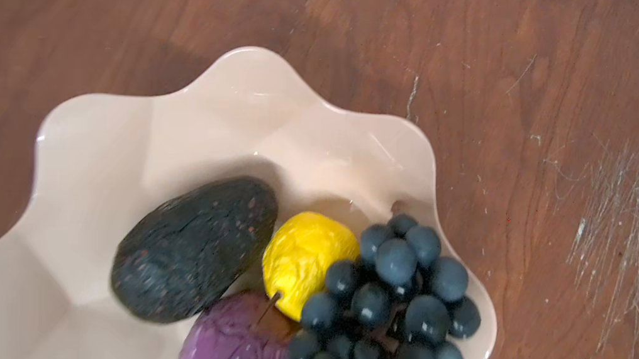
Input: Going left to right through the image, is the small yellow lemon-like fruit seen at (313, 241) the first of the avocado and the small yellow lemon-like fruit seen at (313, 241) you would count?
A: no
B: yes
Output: A: no
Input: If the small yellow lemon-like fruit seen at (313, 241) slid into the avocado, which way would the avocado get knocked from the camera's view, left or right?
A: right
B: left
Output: B: left
